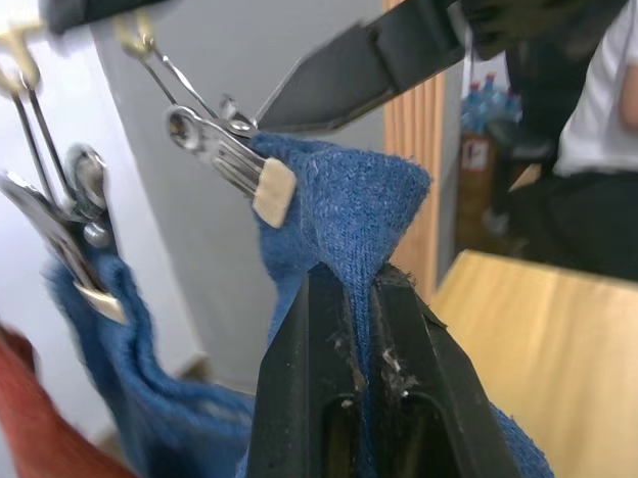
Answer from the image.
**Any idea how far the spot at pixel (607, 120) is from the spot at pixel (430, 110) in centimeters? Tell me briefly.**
Straight-line distance, the spot at pixel (607, 120) to the spot at pixel (430, 110): 80.0 cm.

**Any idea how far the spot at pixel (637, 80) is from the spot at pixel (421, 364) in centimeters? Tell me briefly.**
Straight-line distance, the spot at pixel (637, 80) to the spot at pixel (421, 364): 102.7 cm.

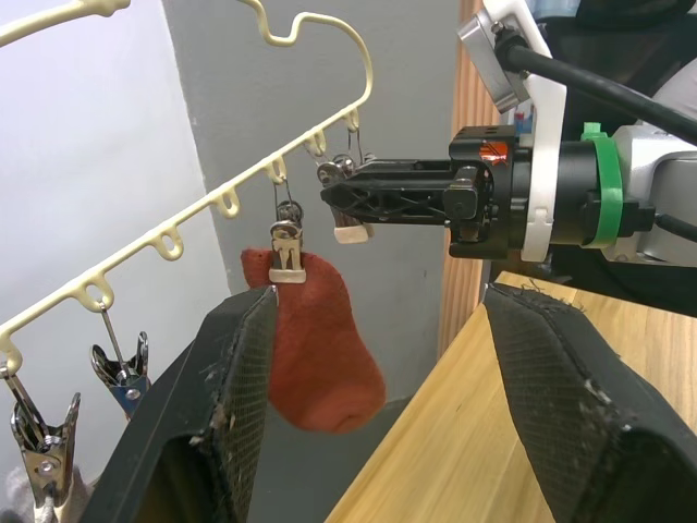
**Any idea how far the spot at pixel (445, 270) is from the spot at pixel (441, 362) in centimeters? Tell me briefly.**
Straight-line distance, the spot at pixel (445, 270) to the spot at pixel (441, 362): 14.8 cm.

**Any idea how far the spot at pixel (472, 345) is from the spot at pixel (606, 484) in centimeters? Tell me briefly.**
Straight-line distance, the spot at pixel (472, 345) to the spot at pixel (606, 484): 39.3 cm.

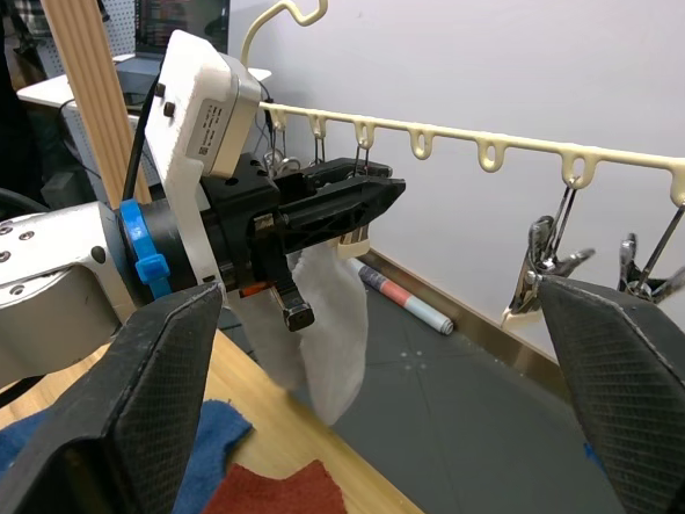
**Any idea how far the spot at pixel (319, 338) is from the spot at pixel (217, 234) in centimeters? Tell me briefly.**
Straight-line distance, the spot at pixel (319, 338) to the spot at pixel (217, 234): 13.0 cm.

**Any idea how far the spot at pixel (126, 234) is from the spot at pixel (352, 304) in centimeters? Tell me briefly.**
Straight-line distance, the spot at pixel (126, 234) to the spot at pixel (352, 304): 15.6 cm.

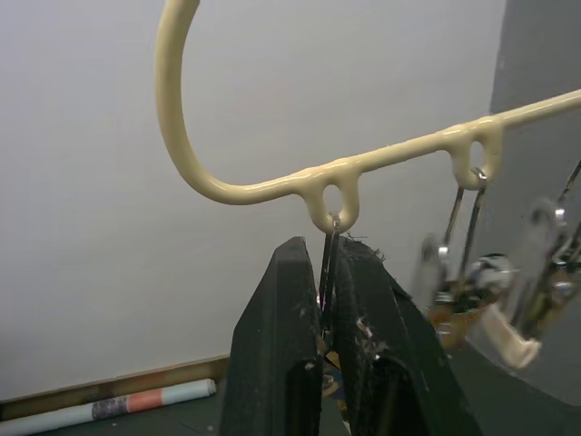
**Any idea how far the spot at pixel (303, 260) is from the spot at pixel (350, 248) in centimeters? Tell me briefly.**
Straight-line distance, the spot at pixel (303, 260) to the spot at pixel (350, 248): 1.2 cm.

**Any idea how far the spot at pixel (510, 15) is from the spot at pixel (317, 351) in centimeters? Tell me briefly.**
Straight-line distance, the spot at pixel (510, 15) to the spot at pixel (317, 351): 93.5 cm.

